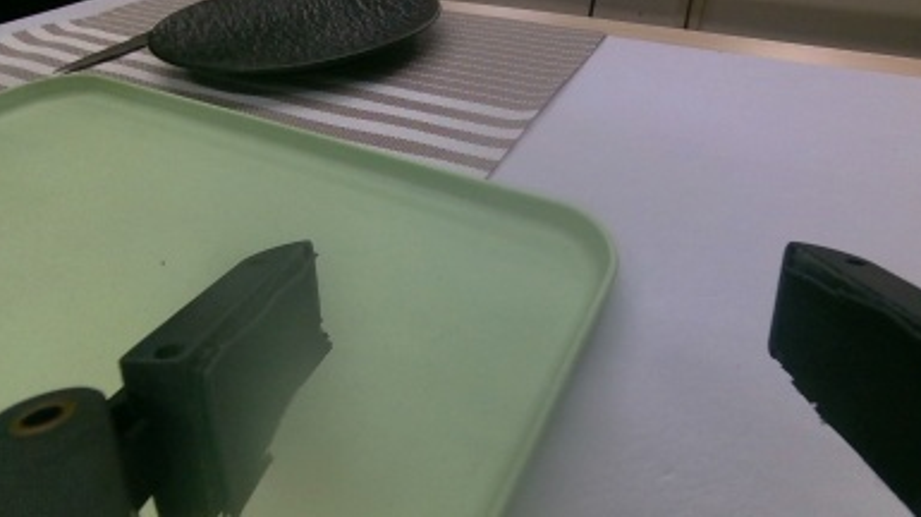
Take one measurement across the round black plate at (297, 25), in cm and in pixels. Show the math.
True size ≈ 20.0 cm
Edge pixels: (149, 46), (438, 5)
Size in the image = √((438 - 149)² + (46 - 5)²) = 292 px
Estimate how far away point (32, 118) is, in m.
0.31
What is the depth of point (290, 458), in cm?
14.7
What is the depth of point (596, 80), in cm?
33.5
